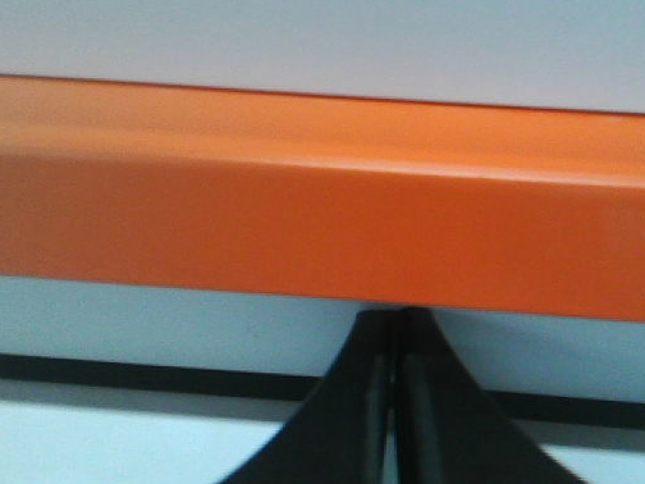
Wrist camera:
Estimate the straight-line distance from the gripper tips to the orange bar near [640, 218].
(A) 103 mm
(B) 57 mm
B
